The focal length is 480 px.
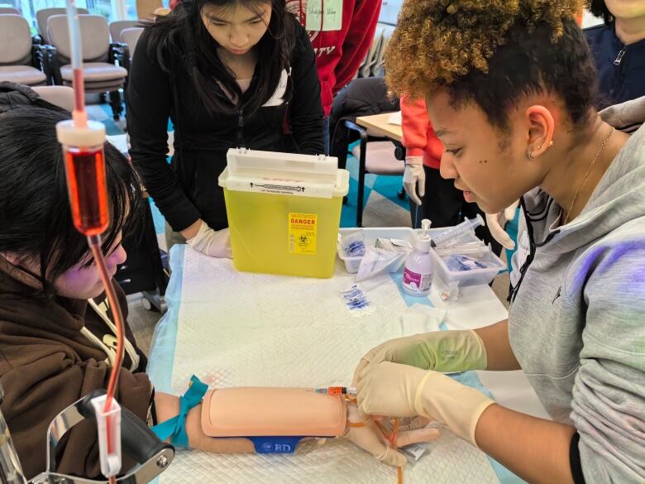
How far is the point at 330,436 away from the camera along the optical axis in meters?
0.88

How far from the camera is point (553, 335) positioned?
0.79 meters

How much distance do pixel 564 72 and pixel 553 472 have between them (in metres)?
0.59

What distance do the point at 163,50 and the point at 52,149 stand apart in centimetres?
71

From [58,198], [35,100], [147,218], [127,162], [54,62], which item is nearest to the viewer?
[58,198]

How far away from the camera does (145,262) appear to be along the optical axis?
2.22 meters

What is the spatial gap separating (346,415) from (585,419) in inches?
16.3

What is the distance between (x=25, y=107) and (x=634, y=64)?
1.90m

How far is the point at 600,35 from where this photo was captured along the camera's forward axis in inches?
72.3

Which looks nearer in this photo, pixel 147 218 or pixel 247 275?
pixel 247 275

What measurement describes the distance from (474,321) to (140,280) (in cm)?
160

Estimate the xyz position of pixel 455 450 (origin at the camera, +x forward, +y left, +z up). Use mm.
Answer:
(895, -249, -391)

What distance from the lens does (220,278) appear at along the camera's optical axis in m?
1.34

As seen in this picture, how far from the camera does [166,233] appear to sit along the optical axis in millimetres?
1698

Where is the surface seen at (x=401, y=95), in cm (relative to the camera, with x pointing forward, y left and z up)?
(86, -14, 26)

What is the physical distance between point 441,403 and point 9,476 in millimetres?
655

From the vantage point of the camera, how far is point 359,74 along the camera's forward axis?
5.18 meters

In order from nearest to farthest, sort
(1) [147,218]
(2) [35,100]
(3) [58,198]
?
(3) [58,198]
(2) [35,100]
(1) [147,218]

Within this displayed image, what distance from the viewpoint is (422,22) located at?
0.75 meters

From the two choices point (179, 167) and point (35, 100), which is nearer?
point (35, 100)

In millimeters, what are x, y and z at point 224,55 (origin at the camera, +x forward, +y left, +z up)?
(1350, 277, 528)

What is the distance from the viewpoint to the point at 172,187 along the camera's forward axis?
145cm

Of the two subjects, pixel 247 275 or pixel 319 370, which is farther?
pixel 247 275
